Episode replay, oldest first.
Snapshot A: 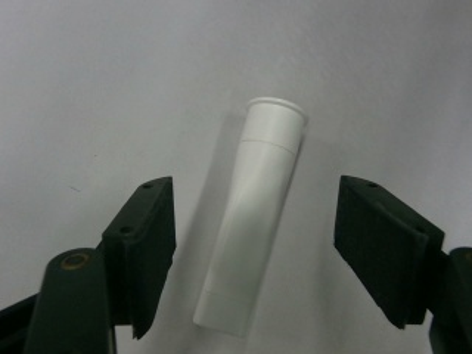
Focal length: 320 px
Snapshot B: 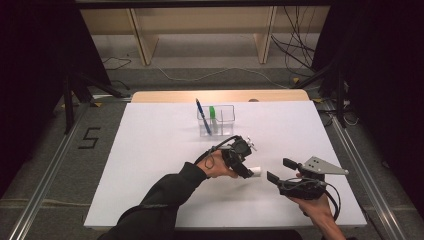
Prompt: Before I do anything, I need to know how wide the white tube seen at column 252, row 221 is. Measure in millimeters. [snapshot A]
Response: 21 mm

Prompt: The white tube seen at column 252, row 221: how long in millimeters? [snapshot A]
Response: 88 mm

